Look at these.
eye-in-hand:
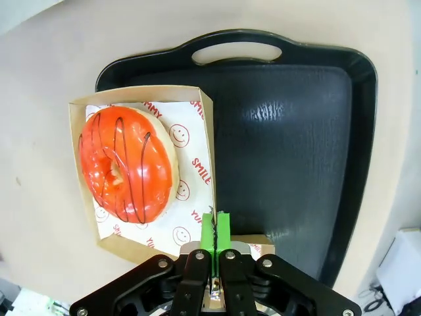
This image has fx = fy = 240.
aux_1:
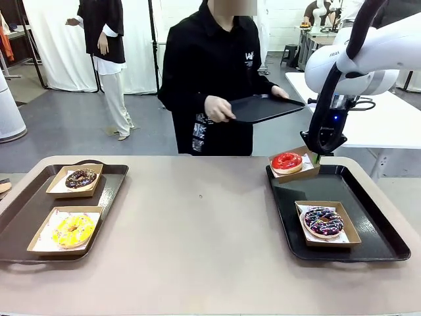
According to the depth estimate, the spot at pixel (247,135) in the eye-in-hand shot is twenty-five centimetres from the camera.
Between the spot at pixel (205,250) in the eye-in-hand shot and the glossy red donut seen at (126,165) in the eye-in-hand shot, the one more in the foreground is the spot at pixel (205,250) in the eye-in-hand shot.
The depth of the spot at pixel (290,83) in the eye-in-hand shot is twenty-two centimetres.
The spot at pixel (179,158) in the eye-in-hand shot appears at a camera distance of sixteen centimetres.
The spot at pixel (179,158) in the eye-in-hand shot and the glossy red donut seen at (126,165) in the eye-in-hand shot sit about four centimetres from each other.
